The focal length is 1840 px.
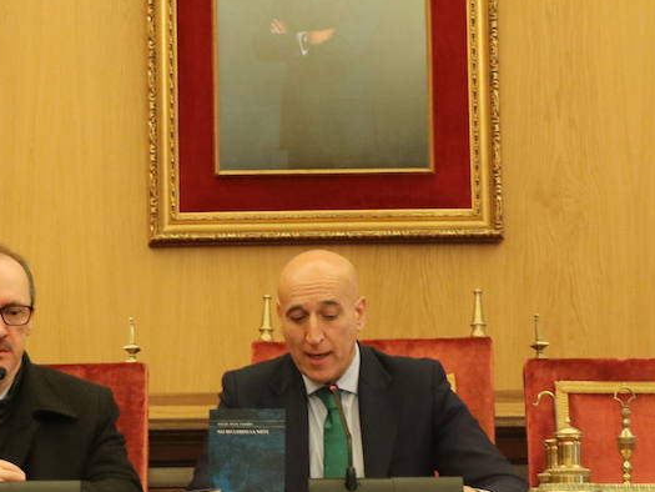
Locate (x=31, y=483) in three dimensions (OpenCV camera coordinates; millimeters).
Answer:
(-496, 398, 3080)

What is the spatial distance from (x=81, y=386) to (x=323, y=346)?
519 mm

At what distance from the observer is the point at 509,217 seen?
513 cm

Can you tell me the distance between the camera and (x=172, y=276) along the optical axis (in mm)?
5101

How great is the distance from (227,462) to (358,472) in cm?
80

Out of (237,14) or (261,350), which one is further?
(237,14)

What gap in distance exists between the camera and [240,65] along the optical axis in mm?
5115

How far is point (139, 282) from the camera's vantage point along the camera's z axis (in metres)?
5.09

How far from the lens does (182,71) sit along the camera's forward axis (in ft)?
16.8

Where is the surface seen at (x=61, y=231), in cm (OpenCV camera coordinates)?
(-74, -4, 510)

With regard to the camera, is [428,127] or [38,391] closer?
[38,391]

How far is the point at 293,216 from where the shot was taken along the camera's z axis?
5.08m

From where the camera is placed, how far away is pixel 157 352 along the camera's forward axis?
508 cm

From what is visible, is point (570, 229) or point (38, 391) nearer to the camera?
point (38, 391)

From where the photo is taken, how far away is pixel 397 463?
3885mm

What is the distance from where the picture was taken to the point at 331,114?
5.11 metres

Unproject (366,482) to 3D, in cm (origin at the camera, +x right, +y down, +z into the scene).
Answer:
(6, 40, 308)

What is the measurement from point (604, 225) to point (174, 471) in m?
1.37

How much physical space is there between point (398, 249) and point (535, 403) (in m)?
0.93

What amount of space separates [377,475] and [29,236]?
164cm

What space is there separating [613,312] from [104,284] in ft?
4.64
